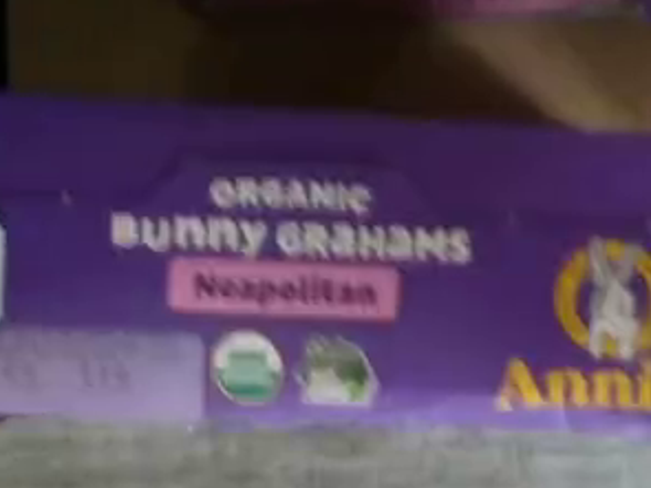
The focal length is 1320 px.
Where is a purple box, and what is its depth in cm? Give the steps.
Pixel: (16, 255)
Opposite edges: (283, 425), (301, 116)
Apparent size = √((301 - 283)² + (425 - 116)²) = 310 px
Actual size ≈ 4.2 cm
Depth = focal length · actual size / apparent size = 1320 · 4.2 / 310 = 17.9 cm
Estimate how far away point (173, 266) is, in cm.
18.2
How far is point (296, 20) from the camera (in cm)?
37.6
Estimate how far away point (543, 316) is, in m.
0.181
